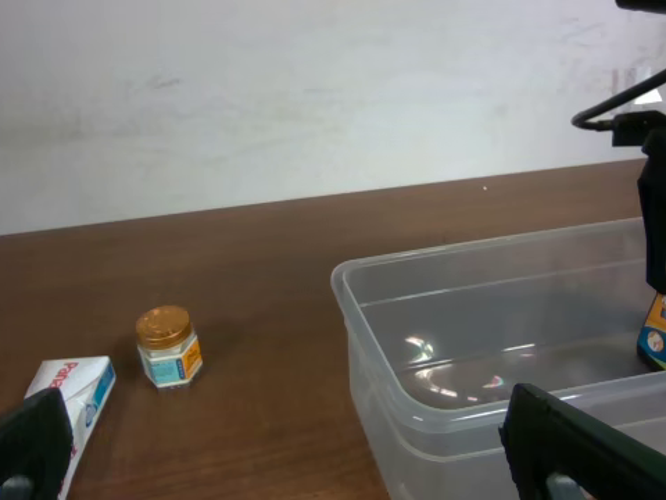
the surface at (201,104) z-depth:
55 centimeters.
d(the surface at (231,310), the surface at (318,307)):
8 centimeters.
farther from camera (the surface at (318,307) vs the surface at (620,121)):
The surface at (318,307).
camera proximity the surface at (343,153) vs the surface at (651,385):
The surface at (651,385).
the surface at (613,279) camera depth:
35 centimeters.
